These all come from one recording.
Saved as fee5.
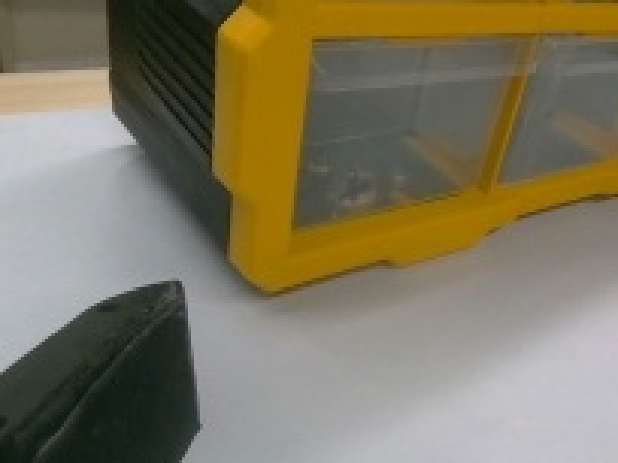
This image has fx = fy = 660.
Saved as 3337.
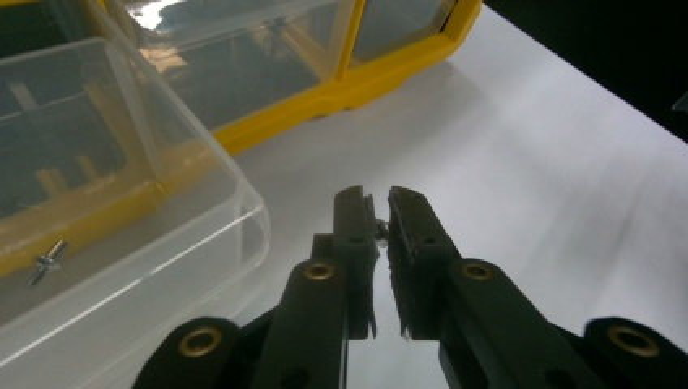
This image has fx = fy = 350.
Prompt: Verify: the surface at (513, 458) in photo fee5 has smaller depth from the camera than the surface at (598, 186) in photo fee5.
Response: yes

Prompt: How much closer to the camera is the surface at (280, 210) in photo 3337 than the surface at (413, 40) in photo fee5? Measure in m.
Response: 0.047 m

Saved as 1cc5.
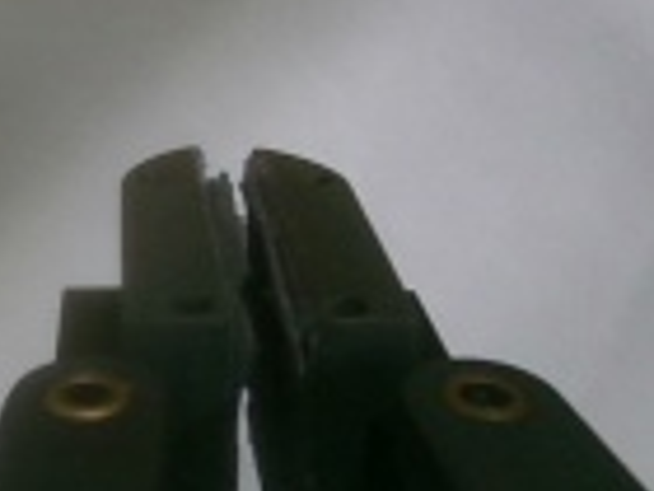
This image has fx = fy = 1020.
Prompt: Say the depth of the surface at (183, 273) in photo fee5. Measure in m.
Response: about 0.284 m

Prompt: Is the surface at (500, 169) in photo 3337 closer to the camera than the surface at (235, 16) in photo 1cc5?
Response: no

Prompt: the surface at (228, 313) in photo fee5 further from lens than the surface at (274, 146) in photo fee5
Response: yes

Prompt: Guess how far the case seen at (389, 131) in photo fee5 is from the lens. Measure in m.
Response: about 0.274 m

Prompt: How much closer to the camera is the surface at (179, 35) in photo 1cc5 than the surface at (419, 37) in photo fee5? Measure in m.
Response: 0.036 m

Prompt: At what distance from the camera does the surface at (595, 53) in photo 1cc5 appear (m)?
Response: about 0.258 m

